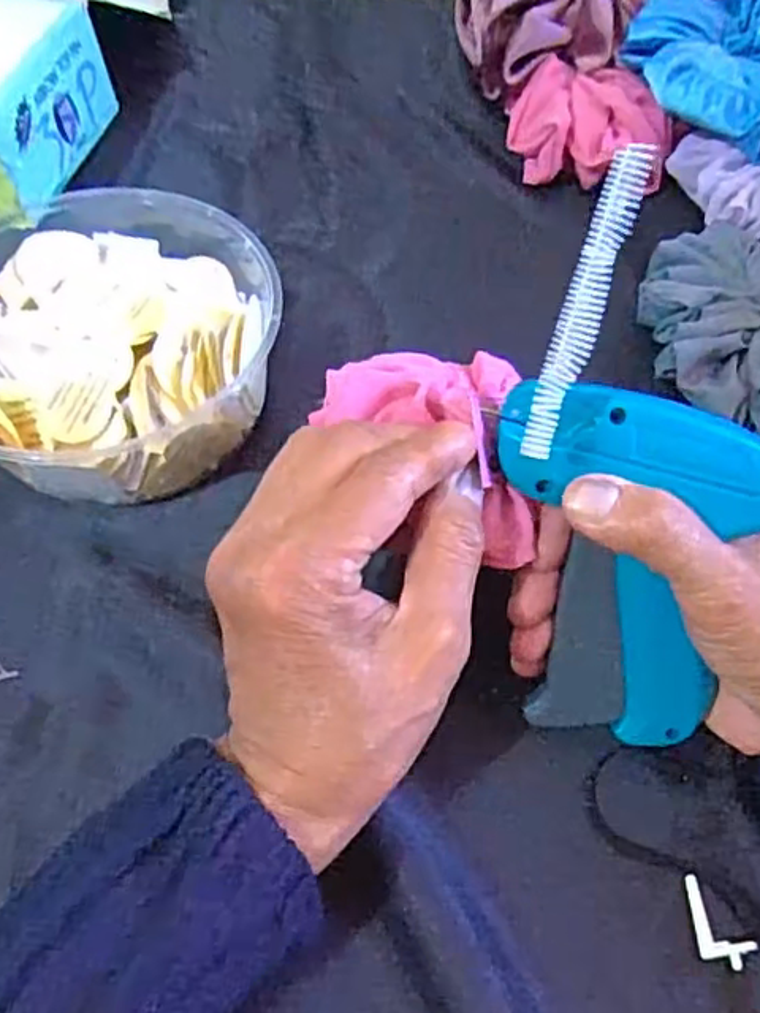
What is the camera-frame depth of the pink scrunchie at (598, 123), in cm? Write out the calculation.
Opposite edges: (507, 123), (670, 124)
Physical size across the line of sight ≈ 8.9 cm
Size in the image = √((670 - 507)² + (124 - 123)²) = 163 px
Focal length ≈ 890 px
Depth = focal length × physical size / size in the image = 890 × 8.9 / 163 = 48.6 cm
